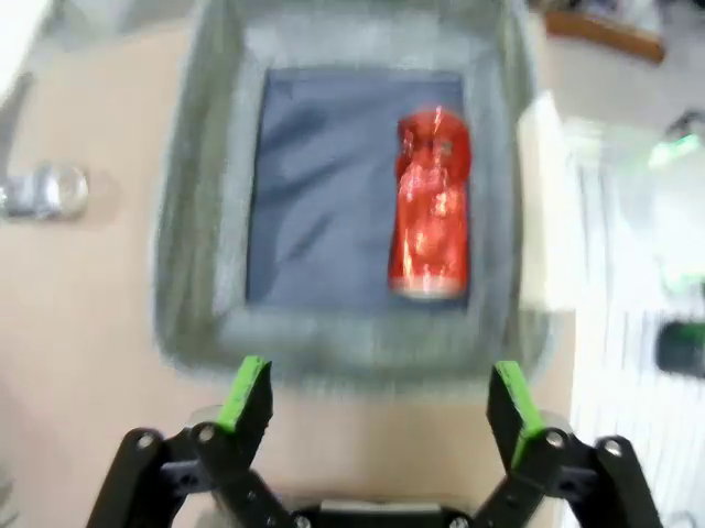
<question>I'd like to know how much farther pixel (159, 29) is than pixel (361, 371) from where the camera is.
(A) 0.140 m
(B) 0.094 m</question>
<answer>B</answer>
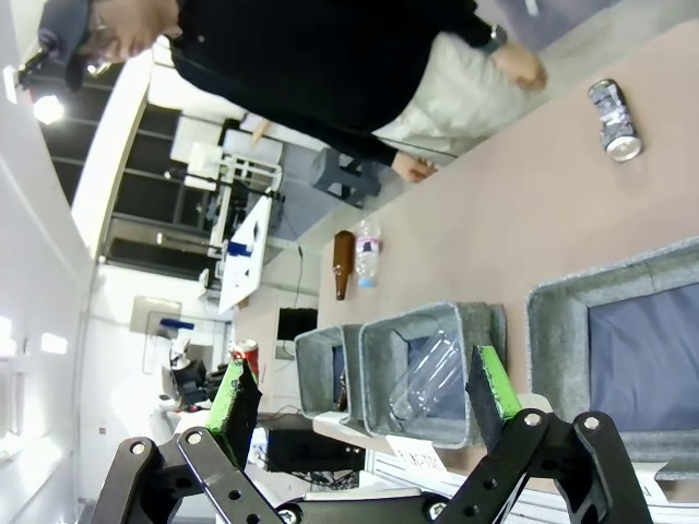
<question>I'd like to know how much farther pixel (133, 331) is than pixel (9, 261) from where the camera is.
(A) 2.694 m
(B) 1.326 m</question>
<answer>A</answer>
